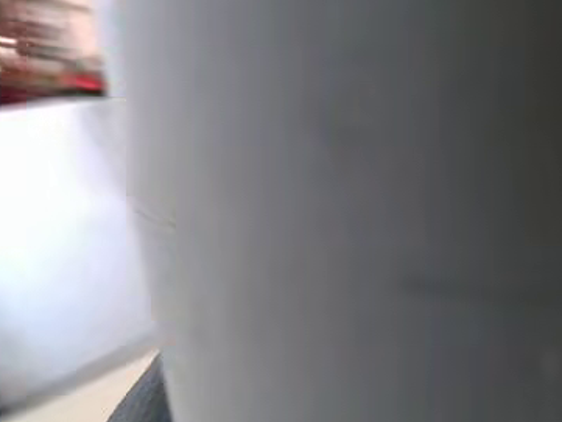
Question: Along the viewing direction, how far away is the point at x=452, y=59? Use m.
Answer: Depth: 0.040 m.

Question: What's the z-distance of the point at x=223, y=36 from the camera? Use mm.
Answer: 44 mm, roughly.

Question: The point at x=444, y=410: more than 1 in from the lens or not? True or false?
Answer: true

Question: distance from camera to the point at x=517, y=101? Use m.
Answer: Around 0.040 m.

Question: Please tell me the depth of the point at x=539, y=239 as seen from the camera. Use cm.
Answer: I'd estimate 4.3 cm.

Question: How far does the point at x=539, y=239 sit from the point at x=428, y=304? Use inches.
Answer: It comes to 0.4 in.

